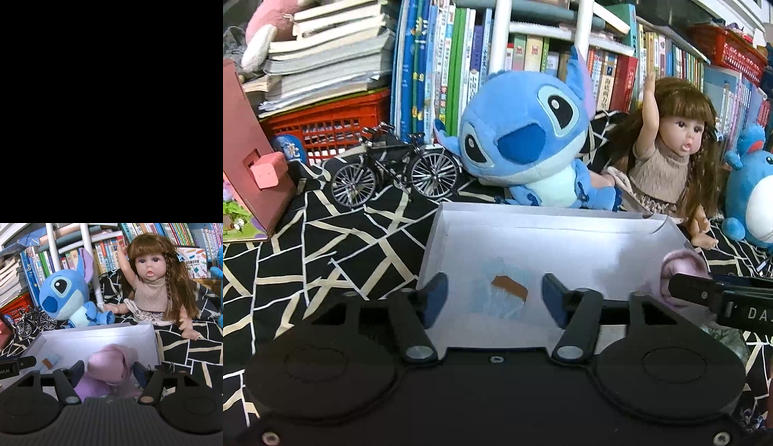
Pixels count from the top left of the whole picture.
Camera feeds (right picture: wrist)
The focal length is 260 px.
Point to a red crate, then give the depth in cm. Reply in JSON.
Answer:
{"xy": [326, 126], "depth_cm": 28.3}

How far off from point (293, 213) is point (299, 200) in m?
0.03

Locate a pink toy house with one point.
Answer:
[248, 151]

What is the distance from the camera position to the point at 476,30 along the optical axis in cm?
27.8

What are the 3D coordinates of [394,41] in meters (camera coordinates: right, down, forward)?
(-0.130, -0.223, 0.251)

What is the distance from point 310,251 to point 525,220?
24.4 cm

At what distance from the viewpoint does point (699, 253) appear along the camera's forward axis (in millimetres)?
286

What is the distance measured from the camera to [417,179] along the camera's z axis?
32.1cm

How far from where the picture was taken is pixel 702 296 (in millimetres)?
120

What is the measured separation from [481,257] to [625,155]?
266 millimetres

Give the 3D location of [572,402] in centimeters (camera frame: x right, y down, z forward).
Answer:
(1.6, 3.9, 4.2)

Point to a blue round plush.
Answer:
(752, 195)

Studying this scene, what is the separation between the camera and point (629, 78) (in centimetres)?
30.8

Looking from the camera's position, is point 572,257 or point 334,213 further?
point 334,213

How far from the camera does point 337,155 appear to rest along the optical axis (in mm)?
309

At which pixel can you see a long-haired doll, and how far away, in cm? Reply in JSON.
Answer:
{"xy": [670, 151], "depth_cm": 28.4}

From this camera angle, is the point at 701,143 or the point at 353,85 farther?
the point at 701,143

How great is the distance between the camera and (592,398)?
0.04m

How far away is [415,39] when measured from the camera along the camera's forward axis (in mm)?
254

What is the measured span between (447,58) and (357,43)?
0.12 m

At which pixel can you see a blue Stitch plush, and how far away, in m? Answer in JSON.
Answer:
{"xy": [526, 144], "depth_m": 0.230}

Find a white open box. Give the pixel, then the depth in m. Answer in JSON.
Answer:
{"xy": [567, 229], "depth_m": 0.288}

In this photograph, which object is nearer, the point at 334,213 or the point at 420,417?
the point at 420,417
